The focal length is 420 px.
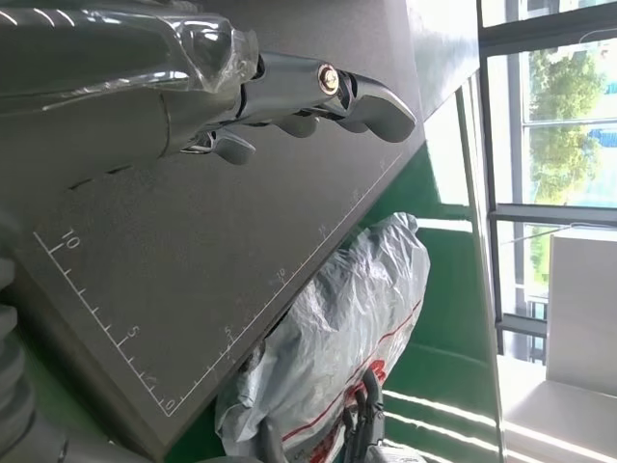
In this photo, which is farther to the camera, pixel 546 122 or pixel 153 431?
pixel 546 122

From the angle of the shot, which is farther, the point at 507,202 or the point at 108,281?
the point at 507,202

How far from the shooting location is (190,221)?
0.208 m

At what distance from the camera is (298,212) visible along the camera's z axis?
0.280 meters

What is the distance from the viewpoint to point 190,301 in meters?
0.212

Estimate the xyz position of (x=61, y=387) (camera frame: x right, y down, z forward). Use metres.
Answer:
(-0.105, 0.066, 0.174)

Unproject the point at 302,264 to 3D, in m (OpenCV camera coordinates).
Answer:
(-0.005, 0.023, 0.289)

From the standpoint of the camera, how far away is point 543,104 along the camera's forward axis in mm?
2737

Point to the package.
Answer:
[347,318]

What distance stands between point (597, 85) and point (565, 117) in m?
0.249

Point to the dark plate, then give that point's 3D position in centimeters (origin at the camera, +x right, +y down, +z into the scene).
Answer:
(212, 240), at (-5.1, 0.5, 22.2)

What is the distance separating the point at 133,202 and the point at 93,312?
0.049 m

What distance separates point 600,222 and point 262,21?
3.224m

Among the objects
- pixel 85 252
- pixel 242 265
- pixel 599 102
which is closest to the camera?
pixel 85 252

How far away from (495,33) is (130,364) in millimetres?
3172

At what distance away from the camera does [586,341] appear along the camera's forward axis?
3049mm

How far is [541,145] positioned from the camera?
9.363 ft

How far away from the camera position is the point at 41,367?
0.167 meters

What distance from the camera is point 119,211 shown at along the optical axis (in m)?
0.176
